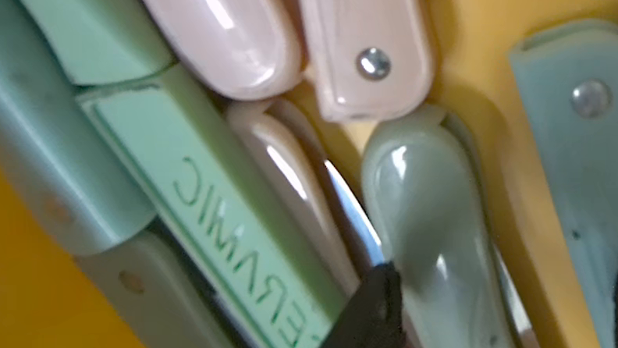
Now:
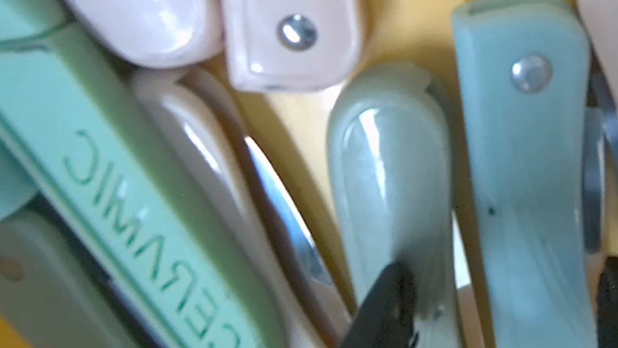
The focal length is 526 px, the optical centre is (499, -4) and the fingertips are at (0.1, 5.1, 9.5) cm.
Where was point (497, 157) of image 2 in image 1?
[572, 181]
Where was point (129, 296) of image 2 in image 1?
[231, 309]
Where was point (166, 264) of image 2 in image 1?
[260, 278]
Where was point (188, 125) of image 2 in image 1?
[275, 150]
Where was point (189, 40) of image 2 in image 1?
[272, 74]
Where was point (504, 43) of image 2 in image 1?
[562, 70]
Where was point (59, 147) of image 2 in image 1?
[170, 173]
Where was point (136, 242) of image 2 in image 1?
[235, 257]
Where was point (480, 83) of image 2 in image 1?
[544, 111]
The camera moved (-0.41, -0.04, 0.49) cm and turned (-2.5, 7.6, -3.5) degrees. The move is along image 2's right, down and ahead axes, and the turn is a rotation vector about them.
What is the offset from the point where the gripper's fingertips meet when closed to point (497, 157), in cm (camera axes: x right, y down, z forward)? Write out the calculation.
In image 1: (572, 181)
Lens distortion: small
Corrected for the turn = (572, 181) rotated by (2.5, -7.6, 3.5) degrees = (491, 156)
Disparity in x = 491 - 497 = -6 px, too small to triangulate
Depth by eye ≈ 8.9 cm
Right of the camera ≈ 0.0 cm
Down from the camera ≈ 2.5 cm
From the fingertips = (right, down, depth) - fingertips = (0.0, 2.5, 8.9) - (0.1, 5.1, 9.5) = (-0.1, -2.6, -0.6) cm
Would closing now pinch that exact spot? no
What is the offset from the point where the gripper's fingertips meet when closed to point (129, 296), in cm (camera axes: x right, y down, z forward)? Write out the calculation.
In image 1: (231, 309)
Lens distortion: small, but non-square pixels can throw off triangulation
Depth by eye ≈ 9.2 cm
Right of the camera ≈ -6.5 cm
Down from the camera ≈ 4.9 cm
From the fingertips = (right, down, depth) - fingertips = (-6.5, 4.9, 9.2) - (0.1, 5.1, 9.5) = (-6.6, -0.2, -0.3) cm
Would closing now pinch that exact spot? no
